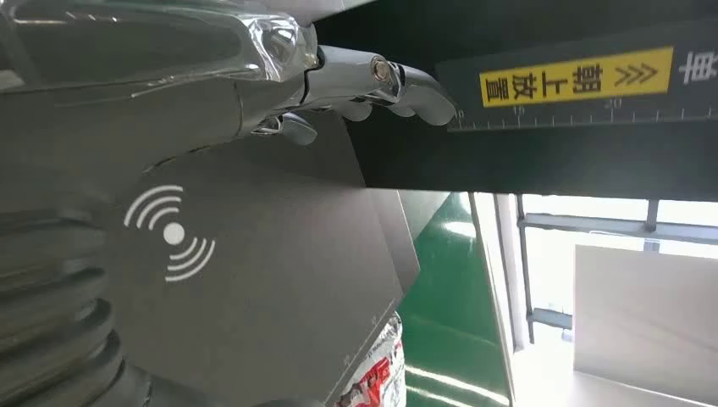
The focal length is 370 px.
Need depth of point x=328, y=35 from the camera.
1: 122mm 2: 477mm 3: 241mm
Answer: 3
